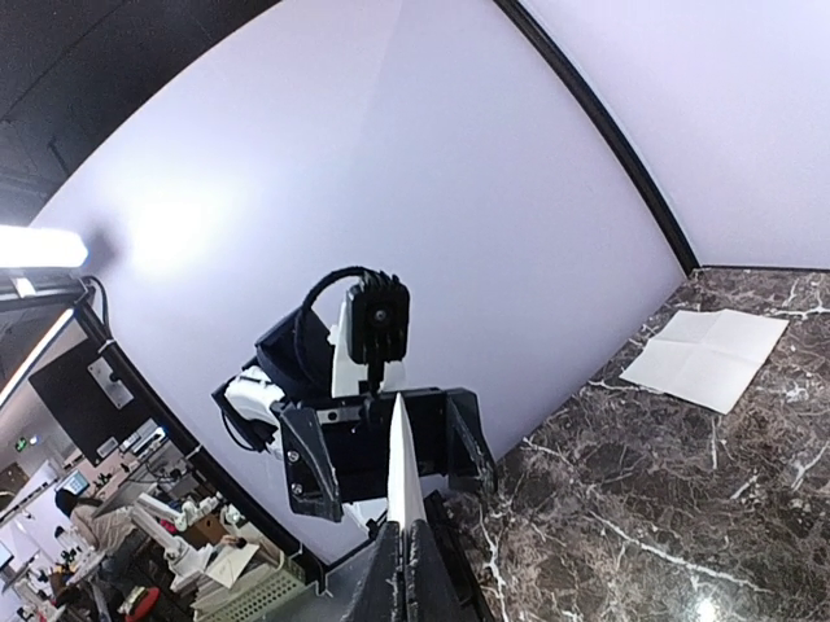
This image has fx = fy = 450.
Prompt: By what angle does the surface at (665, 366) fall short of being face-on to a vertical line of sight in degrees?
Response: 1

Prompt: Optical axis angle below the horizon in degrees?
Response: 11

